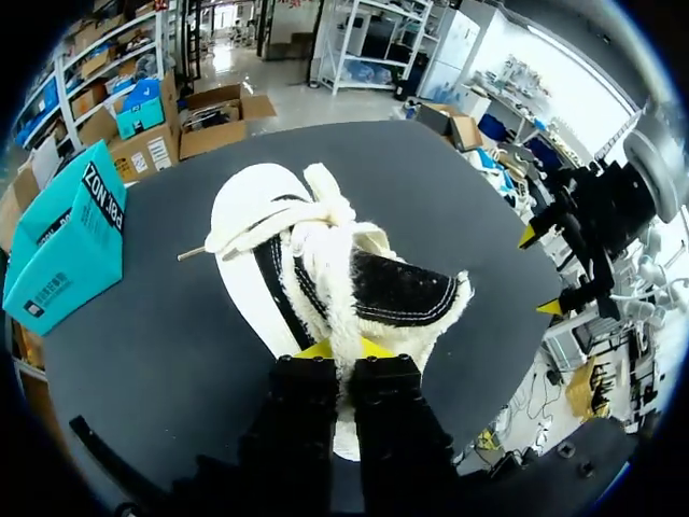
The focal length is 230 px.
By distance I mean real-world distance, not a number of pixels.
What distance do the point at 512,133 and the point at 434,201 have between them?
4130 mm

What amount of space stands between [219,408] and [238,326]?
0.348ft

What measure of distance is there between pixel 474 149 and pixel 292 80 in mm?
2961

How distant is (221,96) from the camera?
4.208ft

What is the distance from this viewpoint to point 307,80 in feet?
8.660

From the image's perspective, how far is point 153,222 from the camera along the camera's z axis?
11.09 inches

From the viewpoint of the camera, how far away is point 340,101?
2.363m

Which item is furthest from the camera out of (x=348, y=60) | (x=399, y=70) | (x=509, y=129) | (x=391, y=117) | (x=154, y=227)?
(x=509, y=129)

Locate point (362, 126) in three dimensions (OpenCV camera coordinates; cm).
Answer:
(4.1, -33.3, 53.6)

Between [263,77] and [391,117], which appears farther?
[263,77]

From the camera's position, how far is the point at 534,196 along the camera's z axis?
95.3 centimetres

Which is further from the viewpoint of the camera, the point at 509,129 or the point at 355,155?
the point at 509,129

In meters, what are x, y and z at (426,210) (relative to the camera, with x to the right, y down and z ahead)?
(0.148, -0.078, 0.400)

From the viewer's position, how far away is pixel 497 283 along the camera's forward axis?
1.129 feet

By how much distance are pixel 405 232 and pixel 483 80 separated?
14.991 ft

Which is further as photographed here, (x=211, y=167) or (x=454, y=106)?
(x=454, y=106)

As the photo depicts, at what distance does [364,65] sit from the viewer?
2286 mm

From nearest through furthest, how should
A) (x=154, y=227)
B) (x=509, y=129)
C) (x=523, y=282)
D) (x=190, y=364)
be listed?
(x=190, y=364) → (x=154, y=227) → (x=523, y=282) → (x=509, y=129)

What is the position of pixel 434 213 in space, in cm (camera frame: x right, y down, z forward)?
(16.4, -7.2, 40.0)

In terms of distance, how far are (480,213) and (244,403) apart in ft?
1.775

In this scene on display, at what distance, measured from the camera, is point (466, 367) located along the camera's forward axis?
25.7 centimetres

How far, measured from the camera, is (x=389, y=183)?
41.9cm

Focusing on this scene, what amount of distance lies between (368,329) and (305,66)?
3.916 meters
